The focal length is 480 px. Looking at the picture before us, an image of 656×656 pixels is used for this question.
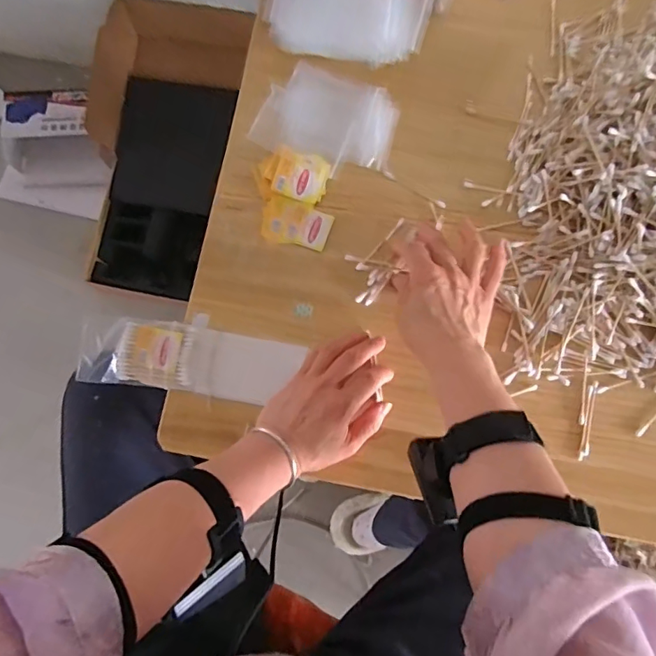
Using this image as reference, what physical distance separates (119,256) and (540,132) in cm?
97.3

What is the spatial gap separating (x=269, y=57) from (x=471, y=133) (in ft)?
0.809

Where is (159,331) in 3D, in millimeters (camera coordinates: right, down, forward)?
(-168, 5, 486)

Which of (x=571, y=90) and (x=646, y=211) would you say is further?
(x=571, y=90)

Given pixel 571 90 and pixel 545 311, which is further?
pixel 571 90

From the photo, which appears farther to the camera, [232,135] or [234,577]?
[232,135]

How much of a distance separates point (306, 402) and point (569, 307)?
0.925ft

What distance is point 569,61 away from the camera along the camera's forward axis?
1.837ft

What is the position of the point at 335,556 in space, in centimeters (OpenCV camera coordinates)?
(1.6, 46.5, 95.7)

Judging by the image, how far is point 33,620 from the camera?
214mm

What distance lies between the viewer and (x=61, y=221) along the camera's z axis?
1.758 meters

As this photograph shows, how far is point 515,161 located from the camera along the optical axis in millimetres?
533

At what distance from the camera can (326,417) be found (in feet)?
1.375

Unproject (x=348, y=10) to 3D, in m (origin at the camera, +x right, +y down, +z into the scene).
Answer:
(0.022, -0.332, 0.531)

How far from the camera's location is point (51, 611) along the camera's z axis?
222mm

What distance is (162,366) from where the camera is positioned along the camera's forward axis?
485 mm

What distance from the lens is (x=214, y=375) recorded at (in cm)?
48.6

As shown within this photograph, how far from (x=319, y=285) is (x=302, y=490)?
61.8 cm

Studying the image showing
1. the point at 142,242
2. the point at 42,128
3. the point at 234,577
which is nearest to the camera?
the point at 234,577

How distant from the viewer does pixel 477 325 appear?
429 millimetres

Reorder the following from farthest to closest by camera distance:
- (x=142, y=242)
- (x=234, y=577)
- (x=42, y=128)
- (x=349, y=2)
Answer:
(x=42, y=128) > (x=142, y=242) > (x=349, y=2) > (x=234, y=577)

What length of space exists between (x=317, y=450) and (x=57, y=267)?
1.693 meters

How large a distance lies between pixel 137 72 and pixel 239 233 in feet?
3.050
